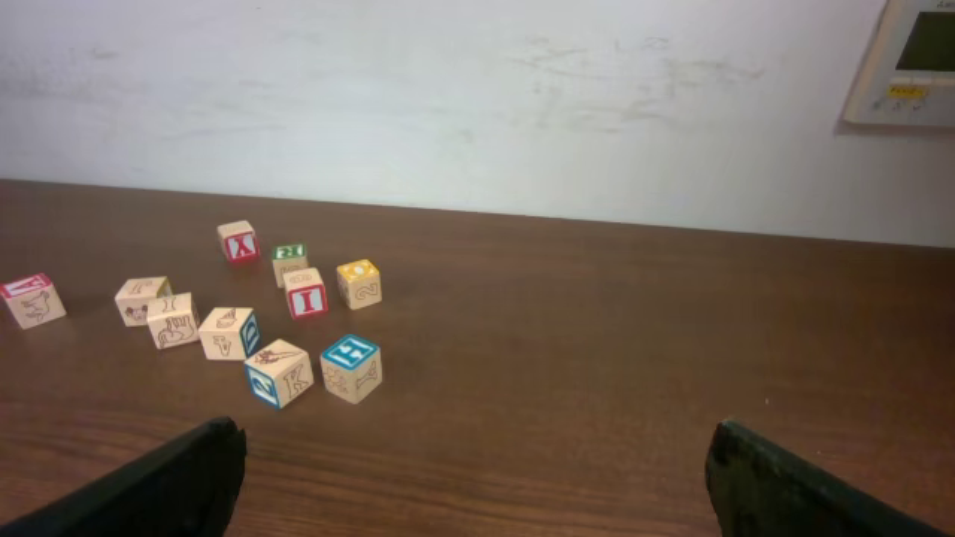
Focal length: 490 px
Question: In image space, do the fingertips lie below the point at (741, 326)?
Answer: yes

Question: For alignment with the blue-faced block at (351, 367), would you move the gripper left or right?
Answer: left

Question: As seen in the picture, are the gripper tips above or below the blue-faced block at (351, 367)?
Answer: below

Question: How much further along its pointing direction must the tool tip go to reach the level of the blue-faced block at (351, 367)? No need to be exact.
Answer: roughly 19 cm

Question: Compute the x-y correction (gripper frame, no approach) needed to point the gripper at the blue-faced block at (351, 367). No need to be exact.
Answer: 8 cm left; 12 cm down

